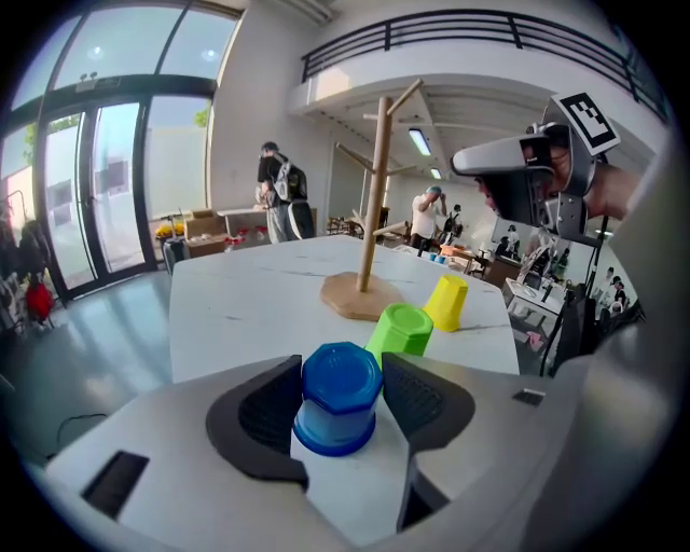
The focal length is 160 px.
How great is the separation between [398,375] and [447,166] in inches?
235.30

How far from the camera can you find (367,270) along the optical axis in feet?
0.927

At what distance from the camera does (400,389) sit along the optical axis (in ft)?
0.250

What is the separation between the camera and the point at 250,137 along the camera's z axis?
1776 mm

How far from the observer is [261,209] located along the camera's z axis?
71.96 inches

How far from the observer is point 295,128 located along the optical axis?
2.219 metres

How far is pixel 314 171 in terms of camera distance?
291.5 cm

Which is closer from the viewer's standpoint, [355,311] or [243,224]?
[355,311]

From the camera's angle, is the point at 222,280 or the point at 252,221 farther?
the point at 252,221

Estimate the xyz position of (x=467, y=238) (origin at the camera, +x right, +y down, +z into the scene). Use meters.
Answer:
(4.292, -1.170, 4.697)

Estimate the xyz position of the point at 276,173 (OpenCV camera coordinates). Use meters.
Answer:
(-0.684, -1.051, 1.485)

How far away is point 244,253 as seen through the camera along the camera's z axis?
17.78 inches

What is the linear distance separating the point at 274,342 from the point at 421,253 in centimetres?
172.2

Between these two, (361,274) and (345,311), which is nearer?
(345,311)

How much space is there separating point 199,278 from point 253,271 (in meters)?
0.124

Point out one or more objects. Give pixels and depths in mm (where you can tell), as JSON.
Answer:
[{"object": "yellow cup", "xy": [447, 303], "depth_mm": 222}, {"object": "green cup", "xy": [401, 329], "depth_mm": 124}, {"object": "upside-down blue cup", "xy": [340, 398]}, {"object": "wooden mug tree", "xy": [374, 206], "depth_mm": 242}]

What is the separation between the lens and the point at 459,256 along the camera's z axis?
3.952 m

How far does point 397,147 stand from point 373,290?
4.957 meters
